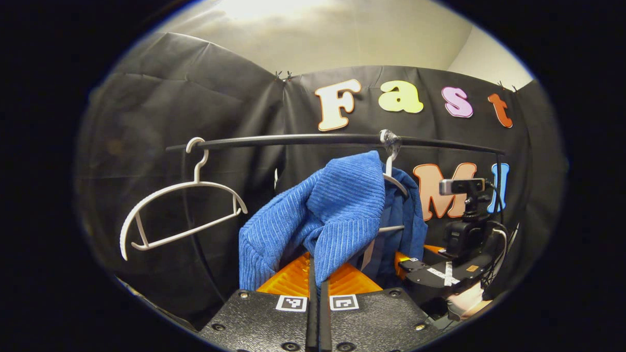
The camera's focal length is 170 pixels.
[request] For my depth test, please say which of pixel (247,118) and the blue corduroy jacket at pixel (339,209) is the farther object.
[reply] pixel (247,118)
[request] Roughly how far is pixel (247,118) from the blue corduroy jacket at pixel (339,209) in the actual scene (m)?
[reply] 0.743 metres
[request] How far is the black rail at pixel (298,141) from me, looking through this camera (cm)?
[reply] 24.3 centimetres
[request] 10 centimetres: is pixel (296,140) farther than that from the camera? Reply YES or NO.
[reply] YES
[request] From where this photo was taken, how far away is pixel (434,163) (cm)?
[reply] 54.7 centimetres
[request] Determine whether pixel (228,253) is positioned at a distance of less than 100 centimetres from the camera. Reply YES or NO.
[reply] YES
